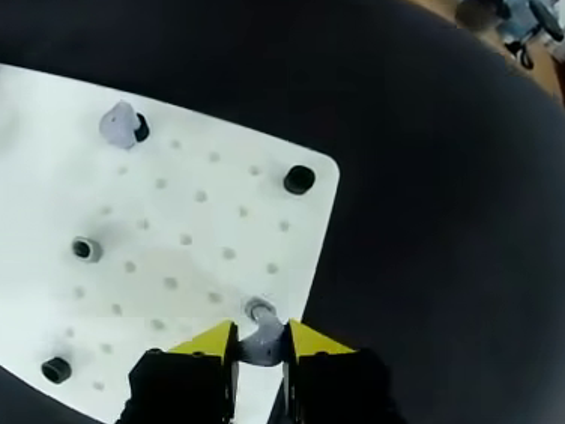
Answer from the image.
Along the viewing direction, how far away is the surface at (504, 418)? Roughly is fine.
Answer: 156 mm
Depth of the grey earbud at (260, 313) from the viewer? Roughly is fine.
Answer: 120 mm
Could you estimate how far the surface at (534, 268) is from the camera? Roughly is fine.
Answer: 184 mm
what depth is the surface at (123, 366) at
Roughly is fine.
Answer: 118 mm
What's the z-distance of the surface at (433, 211) from the camera? Roughly is fine.
Answer: 172 mm
